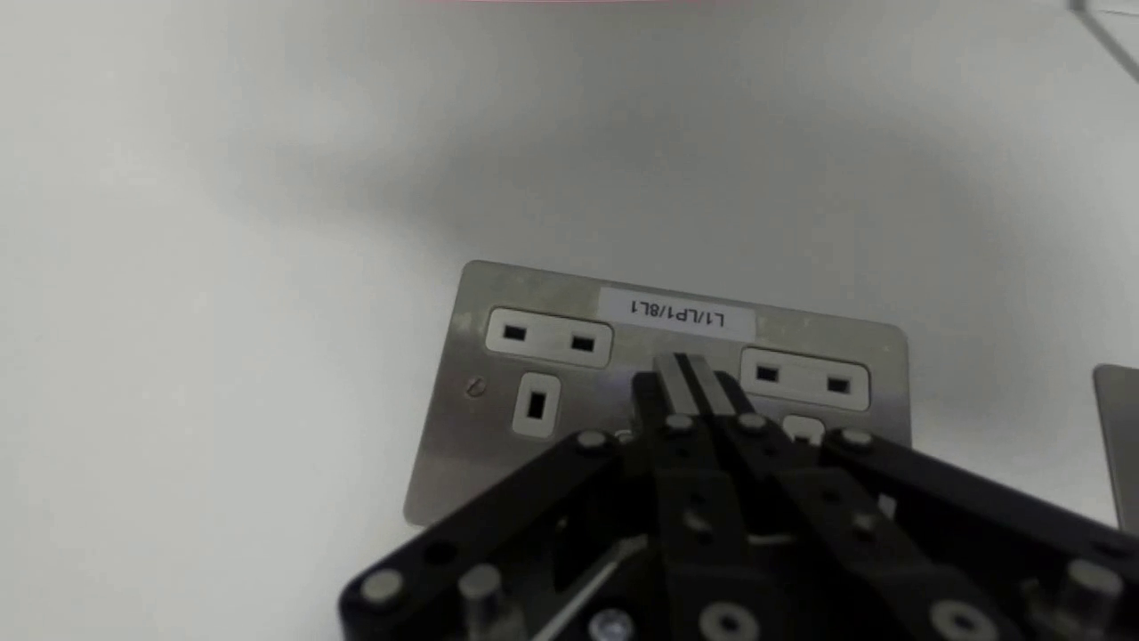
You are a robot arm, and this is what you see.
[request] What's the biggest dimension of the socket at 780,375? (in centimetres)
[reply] About 4.0 cm.
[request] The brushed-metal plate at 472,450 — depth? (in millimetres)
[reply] About 182 mm.
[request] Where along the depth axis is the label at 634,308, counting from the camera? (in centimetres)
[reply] About 19.9 cm.
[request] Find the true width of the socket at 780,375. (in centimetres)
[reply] About 1.4 cm.
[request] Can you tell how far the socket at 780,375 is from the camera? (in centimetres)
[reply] About 19.1 cm.
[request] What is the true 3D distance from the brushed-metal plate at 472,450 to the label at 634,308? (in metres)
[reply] About 0.068 m.
